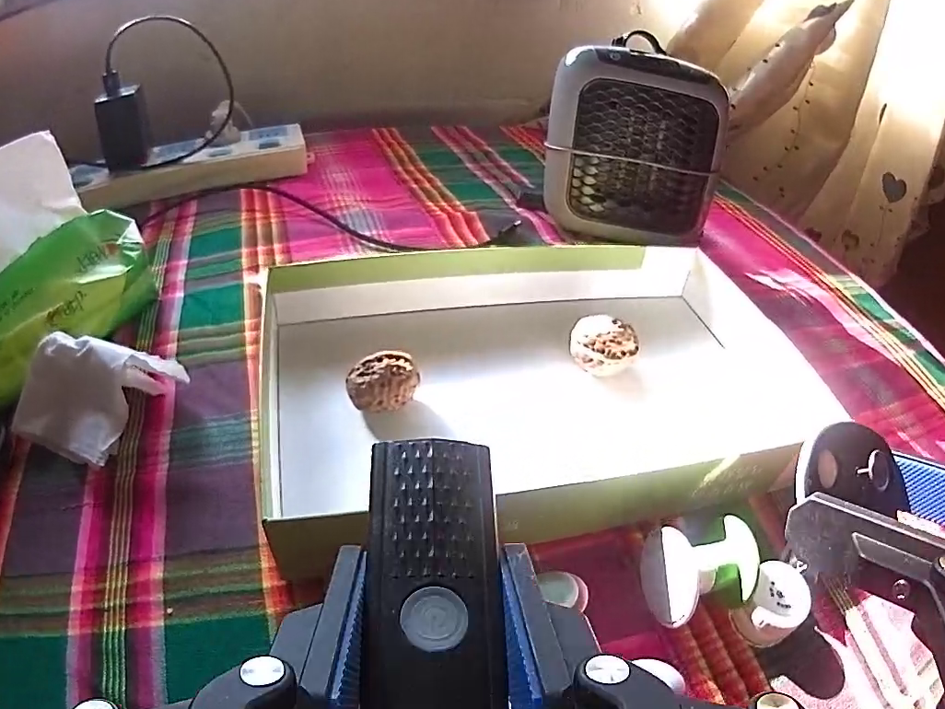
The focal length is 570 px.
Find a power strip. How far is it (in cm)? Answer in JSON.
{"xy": [270, 154], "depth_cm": 40.4}
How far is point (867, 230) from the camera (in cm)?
69.8
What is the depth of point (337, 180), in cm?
41.8
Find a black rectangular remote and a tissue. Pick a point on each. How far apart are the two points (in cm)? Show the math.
Black rectangular remote: pixel (433, 682), depth ≈ 9.4 cm
Tissue: pixel (75, 408), depth ≈ 21.1 cm
Offset in the image plane ≈ 16.2 cm
Depth offset = 21.1 - 9.4 = 11.7 cm
Total distance = √(offset in the image plane² + depth offset²) = √(16.2² + 11.7²) = 20.0 cm
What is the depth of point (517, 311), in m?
0.290
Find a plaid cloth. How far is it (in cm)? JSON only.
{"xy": [132, 578], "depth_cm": 17.7}
